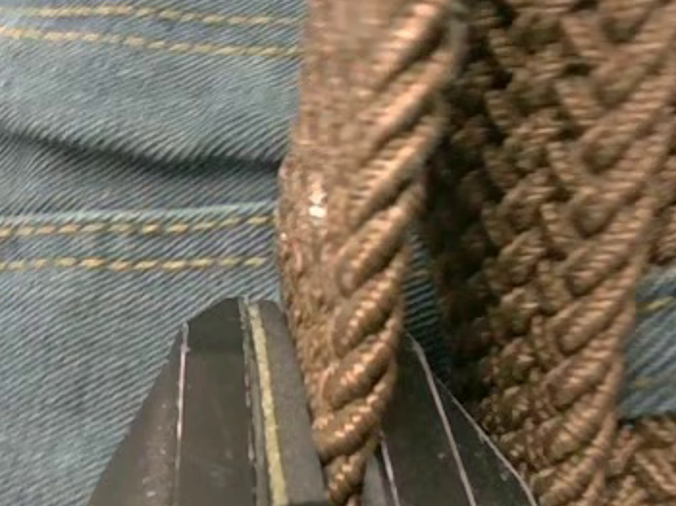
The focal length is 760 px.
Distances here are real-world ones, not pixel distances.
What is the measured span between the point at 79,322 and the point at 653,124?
80 millimetres

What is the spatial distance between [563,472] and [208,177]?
6.5 cm

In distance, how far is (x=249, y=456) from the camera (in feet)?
0.20

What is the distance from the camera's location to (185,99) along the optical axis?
4.56 inches

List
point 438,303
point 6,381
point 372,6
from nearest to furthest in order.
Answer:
point 372,6 → point 438,303 → point 6,381

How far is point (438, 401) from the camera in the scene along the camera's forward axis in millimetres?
71

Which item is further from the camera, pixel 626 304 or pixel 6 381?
pixel 6 381

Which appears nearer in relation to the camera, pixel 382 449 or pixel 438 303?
pixel 382 449

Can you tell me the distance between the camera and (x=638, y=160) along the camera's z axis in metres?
0.07

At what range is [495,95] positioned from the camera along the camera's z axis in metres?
0.08

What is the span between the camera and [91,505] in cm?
6.0

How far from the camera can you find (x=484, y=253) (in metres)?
0.08

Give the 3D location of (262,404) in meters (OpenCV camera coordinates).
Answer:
(-0.007, 0.014, 0.067)

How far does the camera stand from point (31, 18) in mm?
128

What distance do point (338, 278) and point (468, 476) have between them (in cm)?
2.0

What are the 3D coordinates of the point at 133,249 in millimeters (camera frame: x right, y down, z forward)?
(-31, -1, 111)

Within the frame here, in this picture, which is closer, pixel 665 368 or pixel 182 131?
pixel 665 368

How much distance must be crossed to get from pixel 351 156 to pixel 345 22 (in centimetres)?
1.3

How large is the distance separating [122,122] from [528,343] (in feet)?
0.24

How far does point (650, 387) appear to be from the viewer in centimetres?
7.6

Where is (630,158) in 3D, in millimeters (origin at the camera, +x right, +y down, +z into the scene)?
(27, -9, 72)

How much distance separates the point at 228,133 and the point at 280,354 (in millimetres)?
50

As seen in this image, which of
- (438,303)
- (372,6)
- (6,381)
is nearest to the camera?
(372,6)
